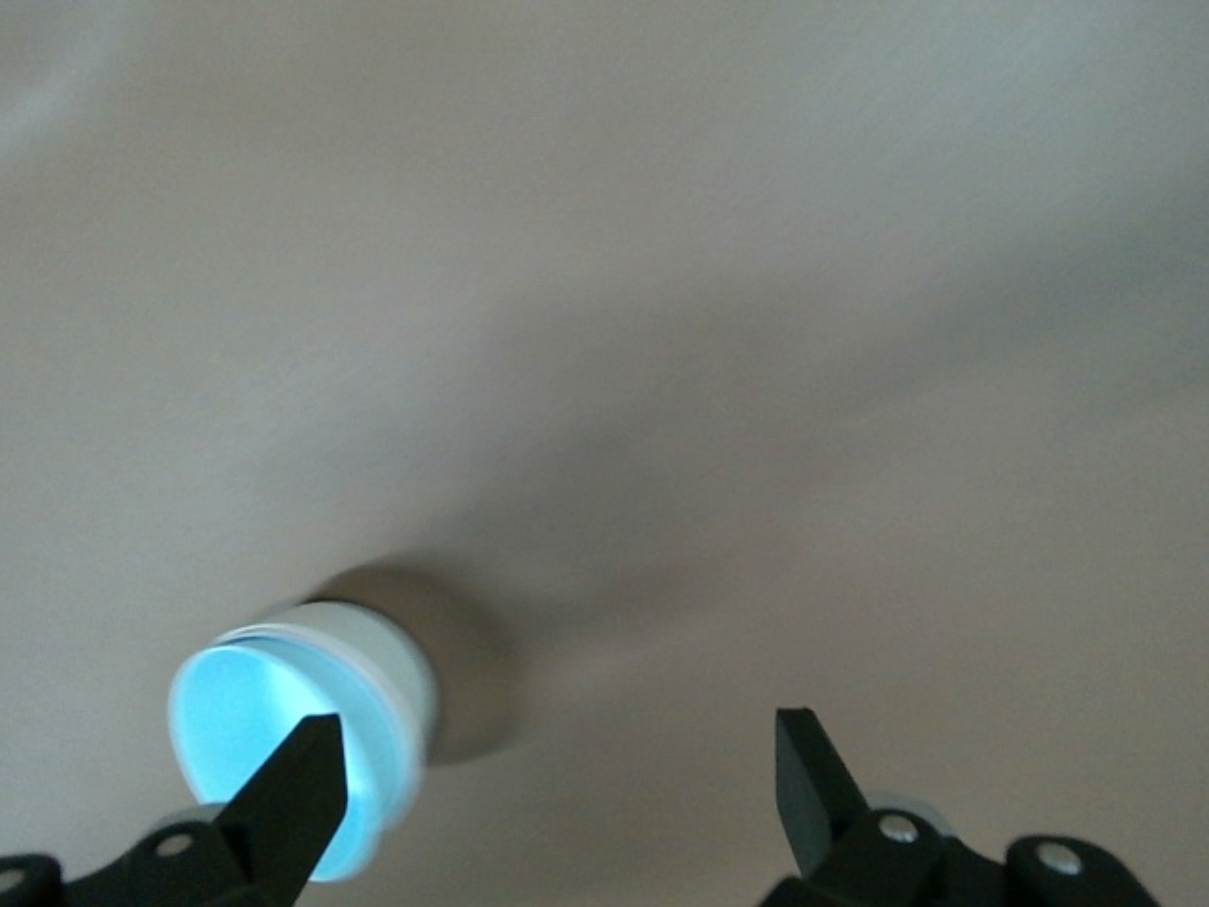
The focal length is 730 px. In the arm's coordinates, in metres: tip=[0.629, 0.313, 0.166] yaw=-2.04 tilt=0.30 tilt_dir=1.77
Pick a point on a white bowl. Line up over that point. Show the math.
White bowl: at (388, 662)
Spot straight below the gripper: (674, 476)
Error right in the image ≈ -0.127 m
Error up in the image ≈ -0.087 m
Image right, in the arm's axes = (cos(yaw), sin(yaw)) = (cos(-2.04), sin(-2.04)) = (-0.452, -0.892)
Image up, in the arm's axes = (-sin(yaw), cos(yaw)) = (0.892, -0.452)
Move = error right · image right + error up · image up = -0.127 · (-0.452, -0.892) + (-0.087) · (0.892, -0.452) = (-0.020, 0.153) m
Target = tip + move = (0.629, 0.313) + (-0.020, 0.153) = (0.609, 0.466) m
Length of the move = √((-0.020)² + 0.153²) = 0.154 m
Lined up already (within 0.02 m)? 0.154 ≥ 0.02, so no
